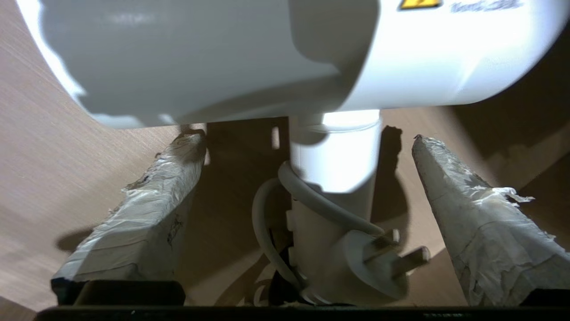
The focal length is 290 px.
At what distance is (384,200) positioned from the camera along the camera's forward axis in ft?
0.542

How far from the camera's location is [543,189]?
7.02 inches

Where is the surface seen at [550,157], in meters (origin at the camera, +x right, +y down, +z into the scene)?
(0.163, -0.003, 0.175)

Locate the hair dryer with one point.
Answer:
[267, 57]

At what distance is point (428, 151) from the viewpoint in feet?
0.359

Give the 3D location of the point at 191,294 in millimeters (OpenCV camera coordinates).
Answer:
(-54, 75, 161)

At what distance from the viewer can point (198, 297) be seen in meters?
0.163

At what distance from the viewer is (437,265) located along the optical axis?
7.40 inches

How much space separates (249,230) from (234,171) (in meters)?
0.036

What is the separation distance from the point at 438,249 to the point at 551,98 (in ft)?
0.356

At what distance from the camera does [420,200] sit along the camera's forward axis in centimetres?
17.0

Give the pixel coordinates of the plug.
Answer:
[379,263]

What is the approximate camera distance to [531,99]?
156 millimetres

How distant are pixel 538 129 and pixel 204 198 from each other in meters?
0.192

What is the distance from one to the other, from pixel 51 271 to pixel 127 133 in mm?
84

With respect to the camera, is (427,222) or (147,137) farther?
(427,222)

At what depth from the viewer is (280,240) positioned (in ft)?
0.504
